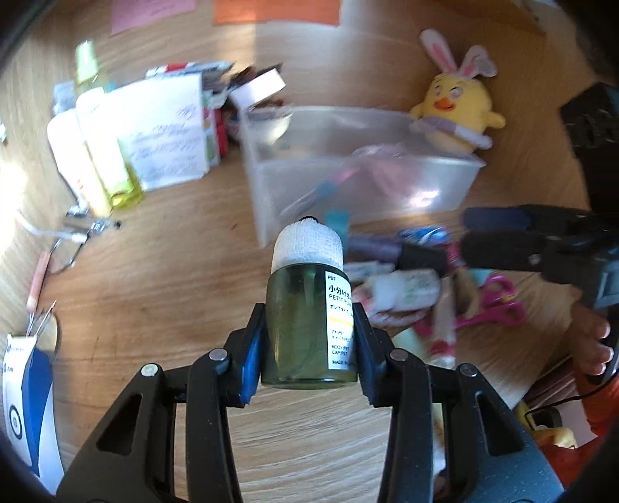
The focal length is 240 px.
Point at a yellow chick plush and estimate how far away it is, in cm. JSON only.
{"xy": [456, 107], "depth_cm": 31.2}
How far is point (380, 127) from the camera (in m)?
0.311
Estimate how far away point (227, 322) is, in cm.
15.4
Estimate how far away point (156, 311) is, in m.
0.152
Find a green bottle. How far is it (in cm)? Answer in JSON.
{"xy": [308, 351], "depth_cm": 8.0}
